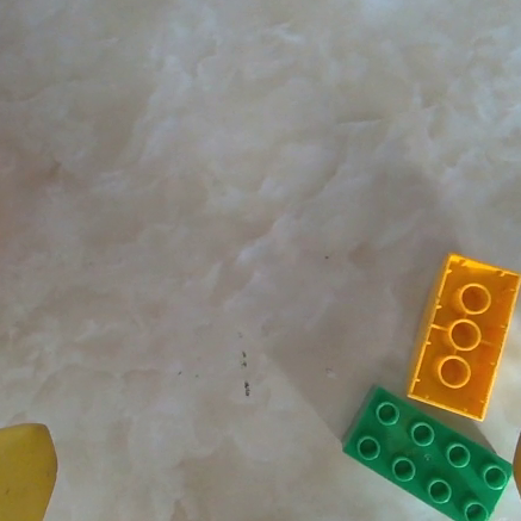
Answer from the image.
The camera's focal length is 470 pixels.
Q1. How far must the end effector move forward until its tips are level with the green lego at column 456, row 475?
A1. That'd be 7 cm.

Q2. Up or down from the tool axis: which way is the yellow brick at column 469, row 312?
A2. Go down.

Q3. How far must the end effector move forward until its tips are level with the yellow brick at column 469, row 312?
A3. That'd be 10 cm.

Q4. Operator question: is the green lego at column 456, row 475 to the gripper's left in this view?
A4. Nope.

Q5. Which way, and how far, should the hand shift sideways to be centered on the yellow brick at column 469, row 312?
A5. Estimate: 8 cm right.

